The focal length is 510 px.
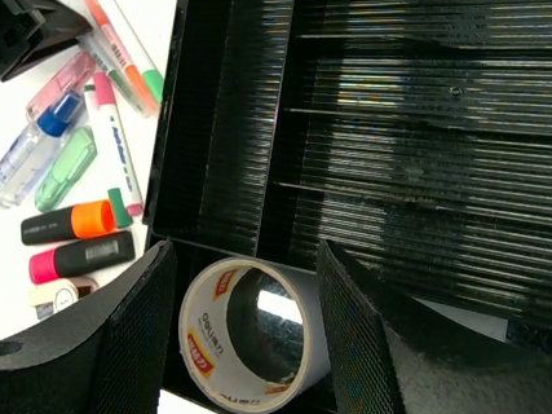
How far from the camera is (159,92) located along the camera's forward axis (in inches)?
14.72

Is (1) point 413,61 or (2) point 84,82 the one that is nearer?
(1) point 413,61

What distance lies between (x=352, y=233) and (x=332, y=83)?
0.091 metres

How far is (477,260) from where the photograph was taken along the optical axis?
0.268 m

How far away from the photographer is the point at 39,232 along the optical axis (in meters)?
0.416

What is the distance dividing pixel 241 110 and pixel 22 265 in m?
0.257

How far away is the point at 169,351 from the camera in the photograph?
332 mm

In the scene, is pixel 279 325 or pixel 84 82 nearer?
pixel 279 325

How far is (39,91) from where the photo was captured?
42.8cm

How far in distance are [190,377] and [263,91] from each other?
0.184 m

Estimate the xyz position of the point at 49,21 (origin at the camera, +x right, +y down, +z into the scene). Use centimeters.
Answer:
(-16.7, -13.7, 35.9)

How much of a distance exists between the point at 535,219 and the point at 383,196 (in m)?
0.077

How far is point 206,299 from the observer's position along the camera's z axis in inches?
12.39

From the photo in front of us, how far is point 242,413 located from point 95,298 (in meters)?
0.202

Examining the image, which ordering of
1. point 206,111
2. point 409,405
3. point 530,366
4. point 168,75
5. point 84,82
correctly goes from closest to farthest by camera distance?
1. point 530,366
2. point 409,405
3. point 168,75
4. point 206,111
5. point 84,82

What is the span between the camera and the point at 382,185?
0.956 feet

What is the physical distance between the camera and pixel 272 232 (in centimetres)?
29.6

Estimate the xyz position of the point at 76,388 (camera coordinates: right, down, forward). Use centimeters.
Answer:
(-2.5, 2.3, 6.5)

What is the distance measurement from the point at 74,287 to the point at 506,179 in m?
0.305

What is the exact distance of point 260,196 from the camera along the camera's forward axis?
0.326 m

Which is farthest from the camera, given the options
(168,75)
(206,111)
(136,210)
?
(136,210)

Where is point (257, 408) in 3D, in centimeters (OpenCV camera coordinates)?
(-1.0, 10.7, 27.8)

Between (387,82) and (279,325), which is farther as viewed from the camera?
(279,325)
